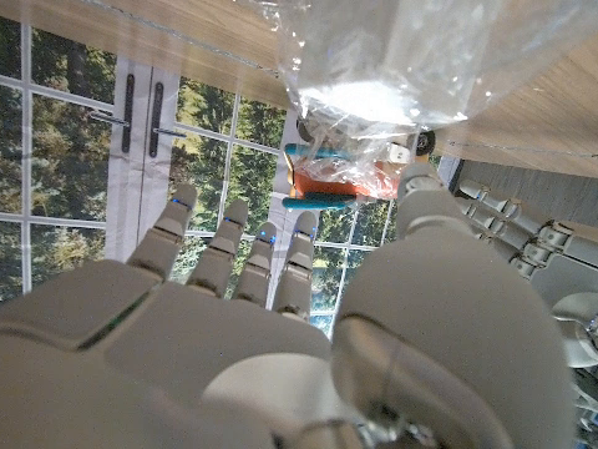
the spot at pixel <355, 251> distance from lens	85.0cm
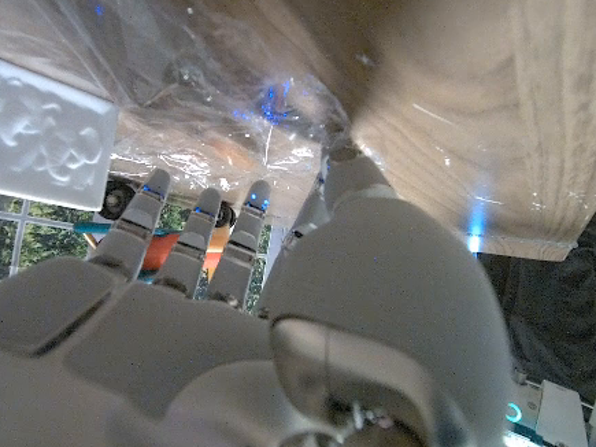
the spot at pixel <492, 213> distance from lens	26.6cm
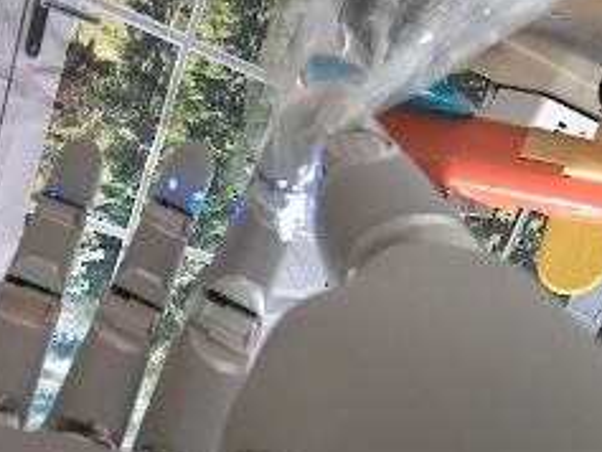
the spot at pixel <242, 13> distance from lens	61.3cm
